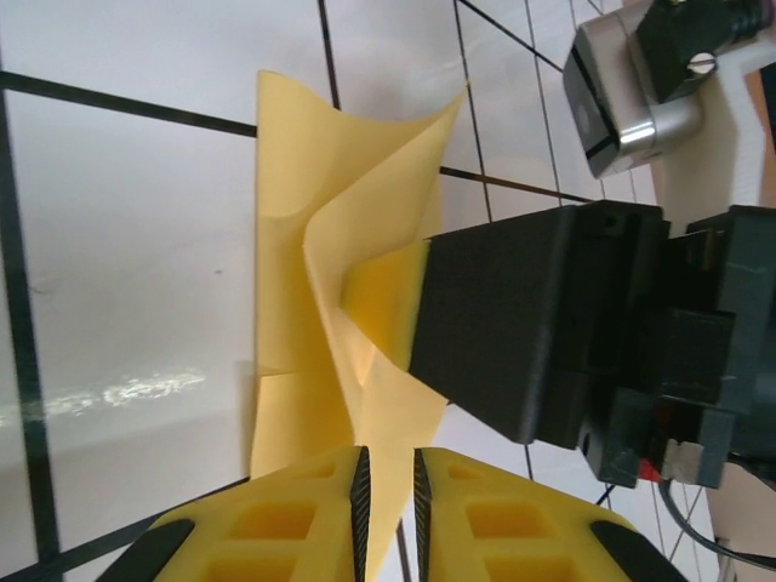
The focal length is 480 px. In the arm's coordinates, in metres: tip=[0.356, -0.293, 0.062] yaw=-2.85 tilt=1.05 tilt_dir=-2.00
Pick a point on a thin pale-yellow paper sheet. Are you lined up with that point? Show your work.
Thin pale-yellow paper sheet: at (346, 182)
Going straight down, the gripper lands at: (242, 453)
Error right in the picture ≈ 0.031 m
Error up in the picture ≈ 0.091 m
Picture right, in the arm's axes = (cos(yaw), sin(yaw)) = (cos(-2.85), sin(-2.85)) = (-0.958, -0.287)
Picture up, in the arm's axes = (-sin(yaw), cos(yaw)) = (0.287, -0.958)
Move = error right · picture right + error up · picture up = 0.031 · (-0.958, -0.287) + 0.091 · (0.287, -0.958) = (-0.004, -0.096) m
Target = tip + move = (0.356, -0.293) + (-0.004, -0.096) = (0.352, -0.389) m
Length of the move = √((-0.004)² + (-0.096)²) = 0.096 m
Lined up (within 0.02 m)? 0.096 ≥ 0.02, so no
